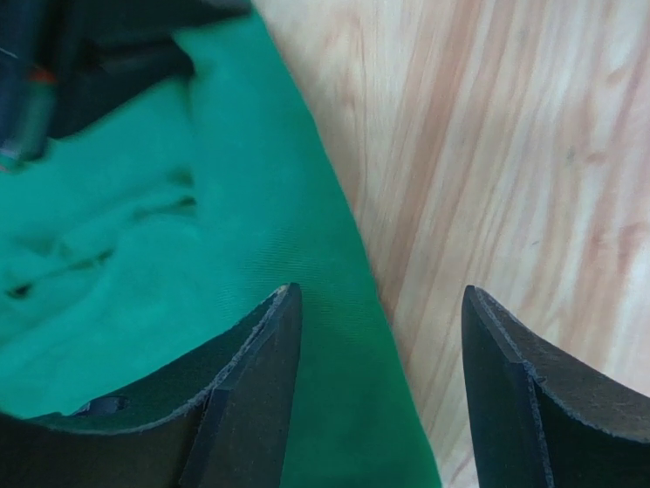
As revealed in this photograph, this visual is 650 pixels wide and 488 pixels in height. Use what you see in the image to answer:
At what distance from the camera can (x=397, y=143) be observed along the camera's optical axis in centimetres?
19.0

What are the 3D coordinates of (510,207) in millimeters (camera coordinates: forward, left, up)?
(173, -59, 11)

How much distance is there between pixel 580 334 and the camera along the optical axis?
0.164 metres

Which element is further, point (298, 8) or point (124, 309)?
point (124, 309)

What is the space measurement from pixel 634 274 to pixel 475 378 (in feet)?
0.222

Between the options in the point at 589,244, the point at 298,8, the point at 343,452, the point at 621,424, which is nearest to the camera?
the point at 621,424

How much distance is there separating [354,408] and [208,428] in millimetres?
117

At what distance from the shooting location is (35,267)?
0.253m

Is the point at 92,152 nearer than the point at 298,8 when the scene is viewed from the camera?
No

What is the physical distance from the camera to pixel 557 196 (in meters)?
0.166

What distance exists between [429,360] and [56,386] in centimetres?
16.4

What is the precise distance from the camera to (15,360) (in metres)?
0.261

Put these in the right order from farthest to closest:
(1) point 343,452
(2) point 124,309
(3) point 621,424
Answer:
(2) point 124,309, (1) point 343,452, (3) point 621,424

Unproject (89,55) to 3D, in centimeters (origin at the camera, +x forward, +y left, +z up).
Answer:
(15.4, 6.1, 5.0)

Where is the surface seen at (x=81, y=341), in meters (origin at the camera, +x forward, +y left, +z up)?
(0.247, 0.100, -0.040)

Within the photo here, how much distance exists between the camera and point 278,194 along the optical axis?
0.189 metres

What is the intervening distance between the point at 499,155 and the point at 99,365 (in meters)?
0.181

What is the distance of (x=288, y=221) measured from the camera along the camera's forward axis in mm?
190

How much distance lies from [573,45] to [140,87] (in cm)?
13.2

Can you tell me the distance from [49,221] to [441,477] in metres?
0.190

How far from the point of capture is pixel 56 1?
0.129 m

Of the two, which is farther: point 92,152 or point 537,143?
point 92,152

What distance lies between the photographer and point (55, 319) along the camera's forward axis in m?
0.250
